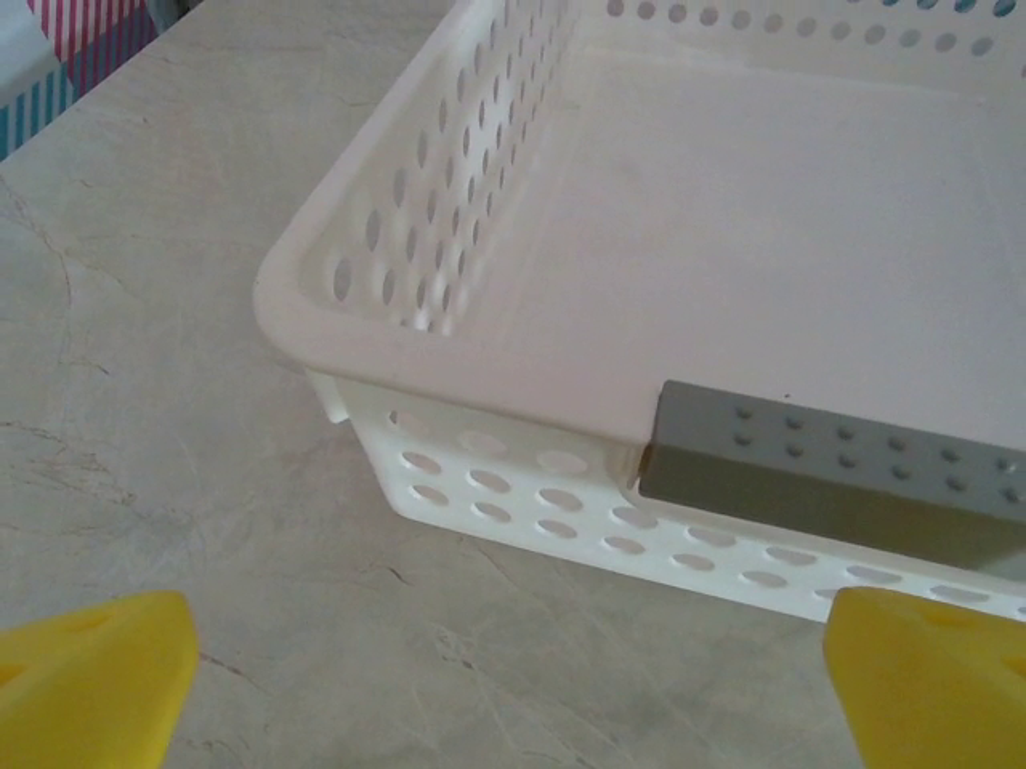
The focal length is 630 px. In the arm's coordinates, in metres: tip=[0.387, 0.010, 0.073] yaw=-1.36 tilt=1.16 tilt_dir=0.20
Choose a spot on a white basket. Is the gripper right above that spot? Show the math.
White basket: pixel (600, 201)
Spot straight below the gripper: (503, 716)
Error right in the image ≈ 0.037 m
Error up in the image ≈ 0.176 m
Image right, in the arm's axes = (cos(yaw), sin(yaw)) = (cos(-1.36), sin(-1.36)) = (0.209, -0.978)
Image up, in the arm's axes = (-sin(yaw), cos(yaw)) = (0.978, 0.209)
Move = error right · image right + error up · image up = 0.037 · (0.209, -0.978) + 0.176 · (0.978, 0.209) = (0.180, 0.001) m
Goal = tip + move = (0.387, 0.010) + (0.180, 0.001) = (0.567, 0.011) m
Distance to move = √(0.180² + 0.001²) = 0.180 m
Lined up (within 0.02 m)? 0.180 ≥ 0.02, so no
